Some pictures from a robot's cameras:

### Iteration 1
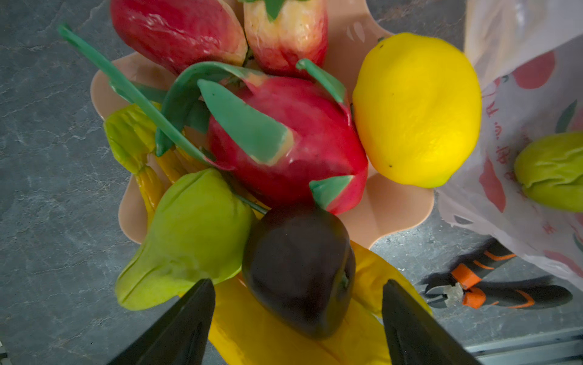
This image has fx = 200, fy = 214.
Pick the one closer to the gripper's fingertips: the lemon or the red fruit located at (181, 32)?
the lemon

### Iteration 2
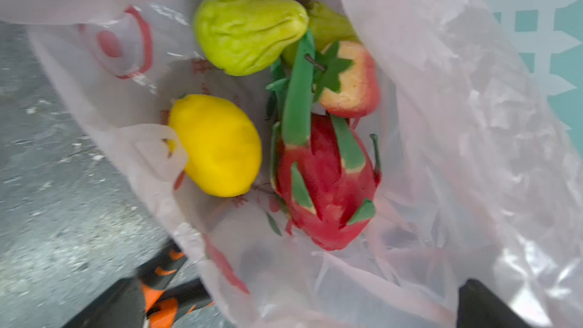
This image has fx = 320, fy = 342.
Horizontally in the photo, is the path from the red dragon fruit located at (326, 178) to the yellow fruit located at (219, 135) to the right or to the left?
left
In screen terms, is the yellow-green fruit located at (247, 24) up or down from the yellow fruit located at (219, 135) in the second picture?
up
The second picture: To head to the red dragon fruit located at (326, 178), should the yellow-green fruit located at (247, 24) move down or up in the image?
down
